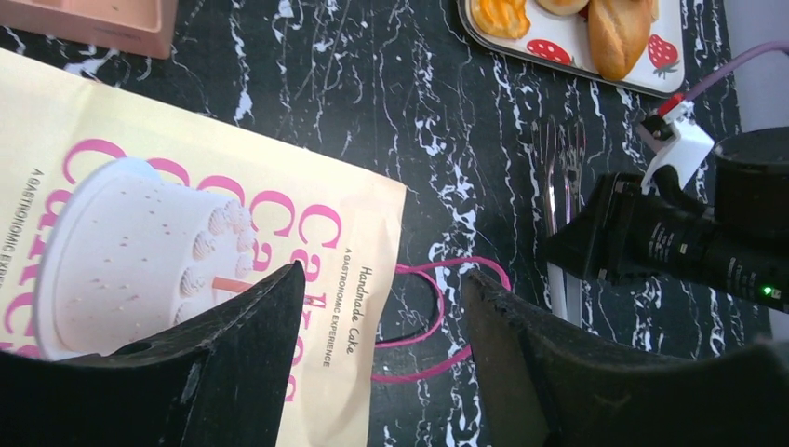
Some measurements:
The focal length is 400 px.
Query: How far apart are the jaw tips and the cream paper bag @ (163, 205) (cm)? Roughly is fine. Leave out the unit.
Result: 16
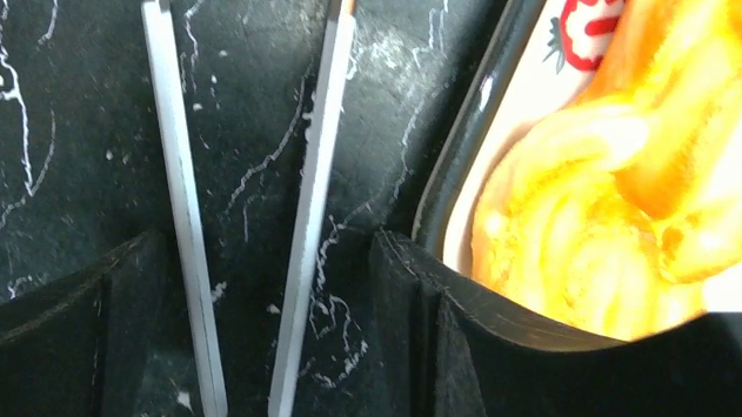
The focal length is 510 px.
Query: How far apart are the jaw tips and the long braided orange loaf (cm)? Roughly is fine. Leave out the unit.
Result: 10
